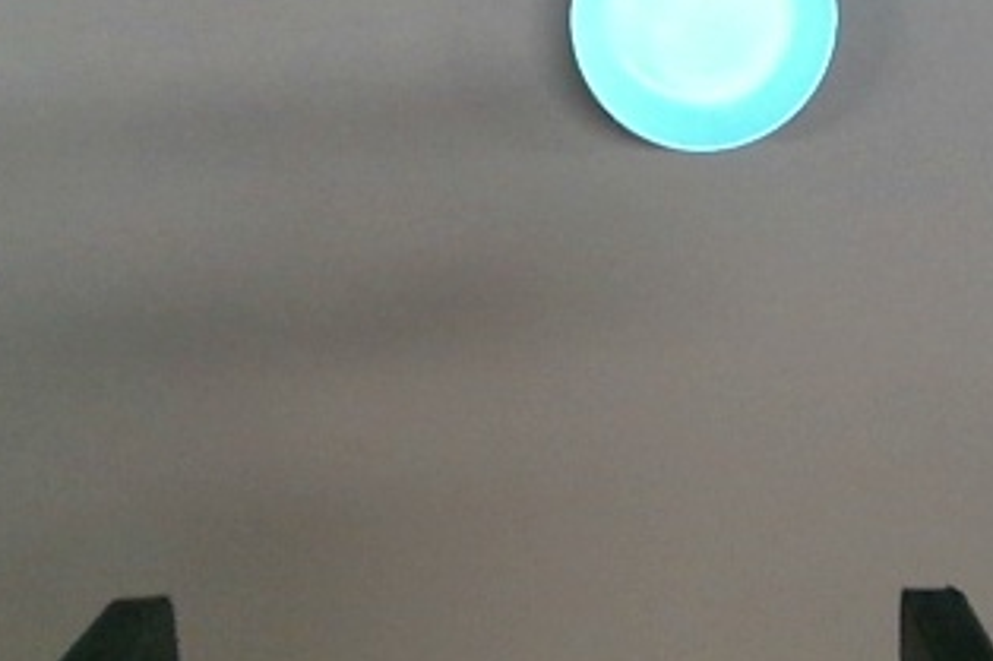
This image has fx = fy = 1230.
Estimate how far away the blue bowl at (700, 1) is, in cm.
57.3
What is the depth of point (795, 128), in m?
0.608
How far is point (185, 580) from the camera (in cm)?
65.9
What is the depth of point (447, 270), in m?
0.623
